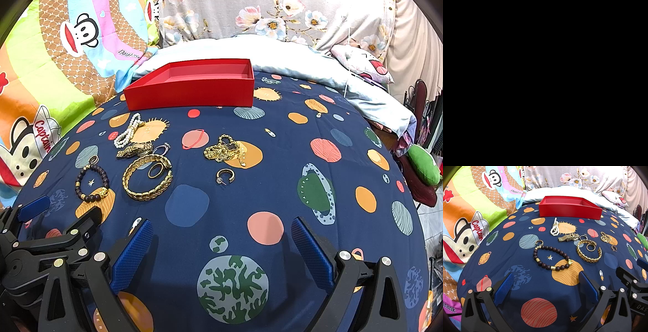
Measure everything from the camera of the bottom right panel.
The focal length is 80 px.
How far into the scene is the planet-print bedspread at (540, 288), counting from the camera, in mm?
The depth is 104 mm.
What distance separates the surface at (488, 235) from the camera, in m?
That's 0.229 m.
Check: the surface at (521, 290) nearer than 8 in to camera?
Yes
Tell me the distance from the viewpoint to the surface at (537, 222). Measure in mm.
244 mm or so.
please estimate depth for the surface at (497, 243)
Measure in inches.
Estimated at 7.3 in.
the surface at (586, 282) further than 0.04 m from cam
Yes
